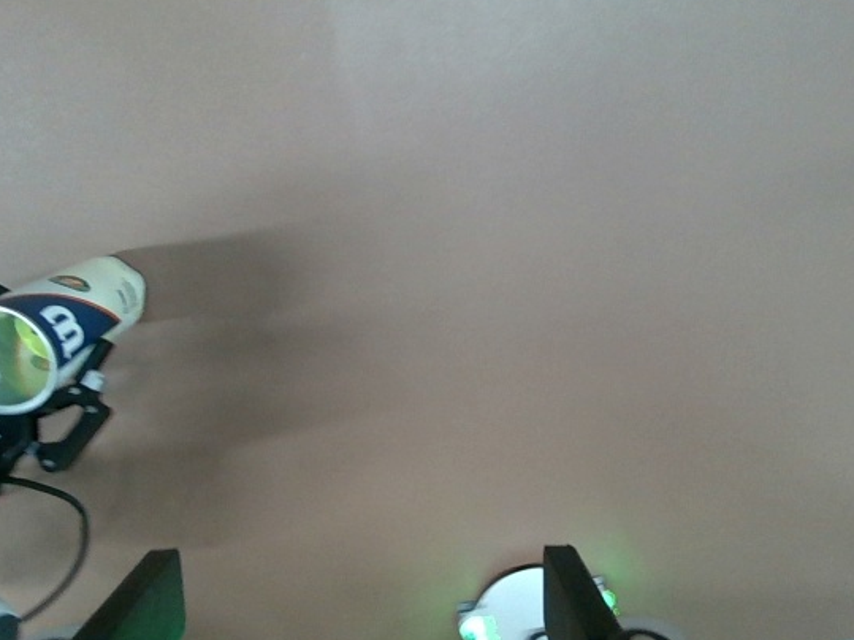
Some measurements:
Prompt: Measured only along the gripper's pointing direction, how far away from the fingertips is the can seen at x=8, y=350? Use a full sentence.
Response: In the gripper's forward direction, the gap from the tips to the can seen at x=8, y=350 measures 25.6 centimeters.

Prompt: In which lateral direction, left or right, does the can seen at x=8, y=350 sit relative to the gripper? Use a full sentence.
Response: To grasp the can seen at x=8, y=350, the jaws have to slide left.

